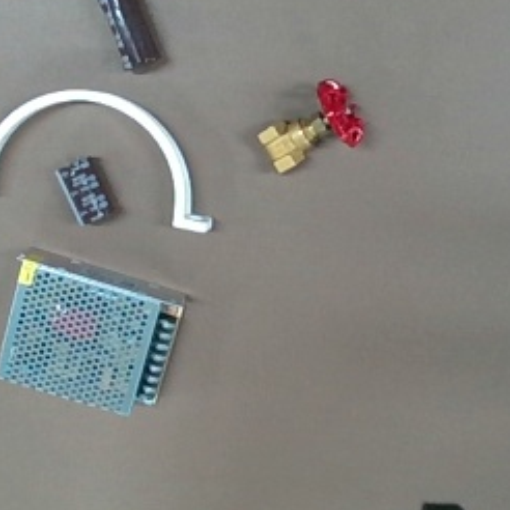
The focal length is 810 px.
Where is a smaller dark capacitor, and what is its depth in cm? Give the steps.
Location: (90, 202)
Endpoints: (72, 162), (100, 222)
Apparent span = sqrt((100 - 72)^2 + (222 - 162)^2) = 66 px
True span: about 4.9 cm
Distance from the camera = focal length * true span / apparent span = 810 * 4.9 / 66 = 60.1 cm
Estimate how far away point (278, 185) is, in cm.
62.1
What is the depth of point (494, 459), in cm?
65.7
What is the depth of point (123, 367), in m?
0.63
